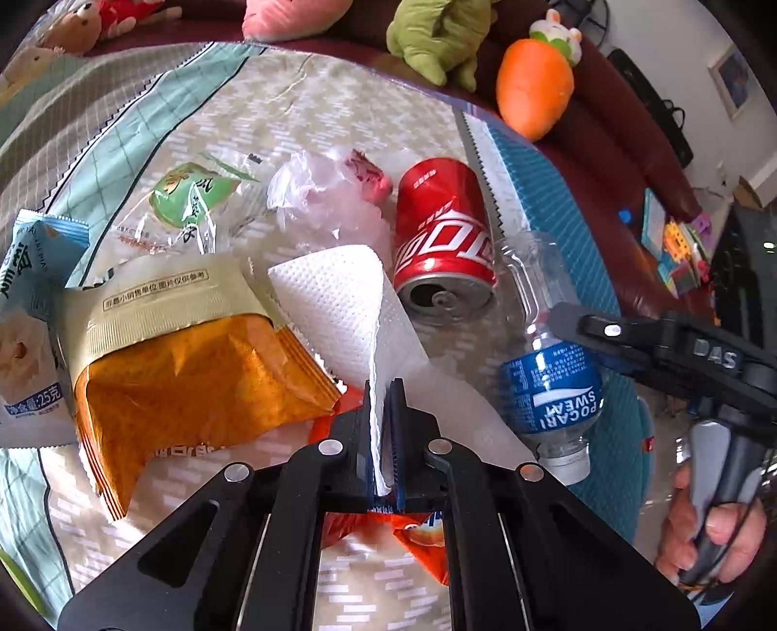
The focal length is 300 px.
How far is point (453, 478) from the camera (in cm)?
6.4
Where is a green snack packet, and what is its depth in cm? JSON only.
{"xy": [190, 204], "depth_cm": 11.0}
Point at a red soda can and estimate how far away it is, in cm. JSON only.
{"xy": [442, 242], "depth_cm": 13.8}
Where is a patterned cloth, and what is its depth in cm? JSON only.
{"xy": [339, 121], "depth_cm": 23.0}
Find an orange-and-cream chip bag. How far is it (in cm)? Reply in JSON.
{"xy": [184, 359], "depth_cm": 8.3}
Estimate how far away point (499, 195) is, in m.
0.28
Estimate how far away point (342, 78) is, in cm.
26.9
